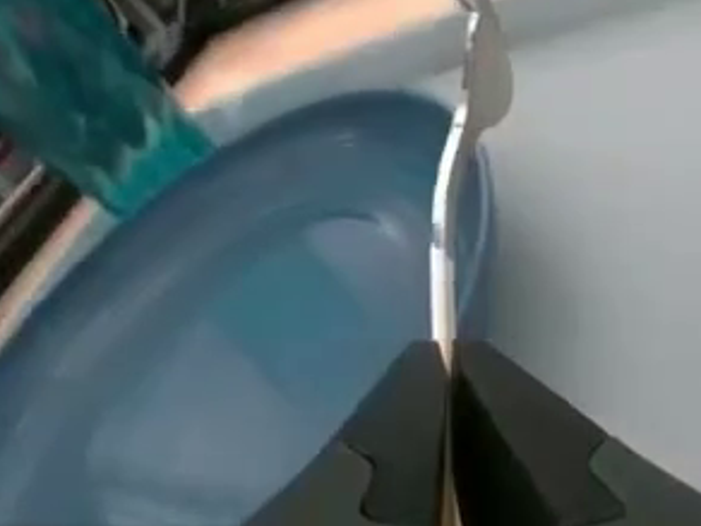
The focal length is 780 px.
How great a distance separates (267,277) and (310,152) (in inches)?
2.02

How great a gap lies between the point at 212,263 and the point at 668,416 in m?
0.198

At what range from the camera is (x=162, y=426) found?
10.59 inches

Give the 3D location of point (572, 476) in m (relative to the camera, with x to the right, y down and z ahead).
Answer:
(0.019, 0.018, 0.068)

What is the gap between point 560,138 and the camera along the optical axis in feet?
0.814

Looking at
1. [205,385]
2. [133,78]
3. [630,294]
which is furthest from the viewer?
[133,78]

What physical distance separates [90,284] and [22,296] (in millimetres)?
186

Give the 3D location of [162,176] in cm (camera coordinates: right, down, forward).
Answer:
(-8.6, -4.0, 36.1)

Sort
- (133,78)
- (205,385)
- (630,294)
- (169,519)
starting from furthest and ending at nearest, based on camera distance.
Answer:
1. (133,78)
2. (205,385)
3. (169,519)
4. (630,294)

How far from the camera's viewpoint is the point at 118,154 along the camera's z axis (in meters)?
0.353

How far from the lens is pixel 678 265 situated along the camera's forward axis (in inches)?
7.31

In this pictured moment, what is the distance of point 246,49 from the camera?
590 millimetres

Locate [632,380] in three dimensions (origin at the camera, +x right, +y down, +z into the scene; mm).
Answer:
(62, 26, 173)

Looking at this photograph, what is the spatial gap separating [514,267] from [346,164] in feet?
0.299

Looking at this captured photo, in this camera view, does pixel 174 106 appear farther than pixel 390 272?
Yes

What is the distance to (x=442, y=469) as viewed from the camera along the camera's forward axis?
0.077 m

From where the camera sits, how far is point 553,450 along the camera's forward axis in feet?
0.238

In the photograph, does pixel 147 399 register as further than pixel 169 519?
Yes

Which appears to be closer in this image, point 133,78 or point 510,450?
point 510,450

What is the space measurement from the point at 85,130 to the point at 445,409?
0.296 m

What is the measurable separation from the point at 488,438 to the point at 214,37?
63.5cm

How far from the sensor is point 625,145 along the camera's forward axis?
8.93 inches

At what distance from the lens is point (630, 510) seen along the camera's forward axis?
0.202 feet
